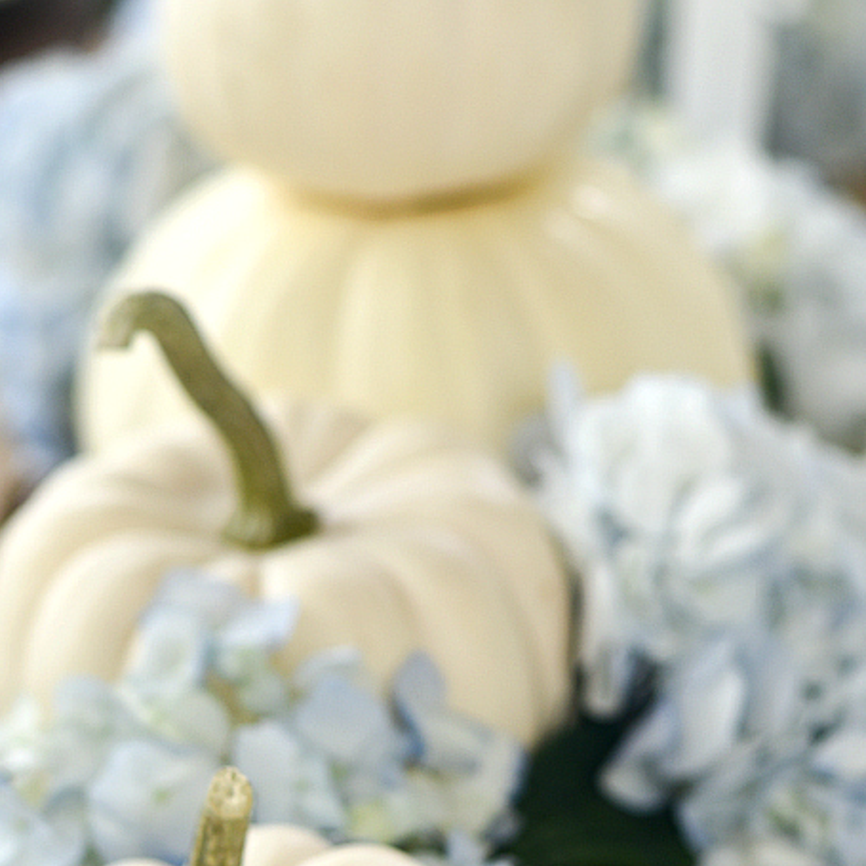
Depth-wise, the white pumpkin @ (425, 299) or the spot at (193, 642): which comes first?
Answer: the spot at (193, 642)
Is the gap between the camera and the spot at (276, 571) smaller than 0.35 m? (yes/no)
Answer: no
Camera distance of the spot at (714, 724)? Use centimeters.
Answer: 83 cm
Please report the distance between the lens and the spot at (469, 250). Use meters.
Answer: 0.94 m
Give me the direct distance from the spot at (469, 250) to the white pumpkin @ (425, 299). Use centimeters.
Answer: 2 cm
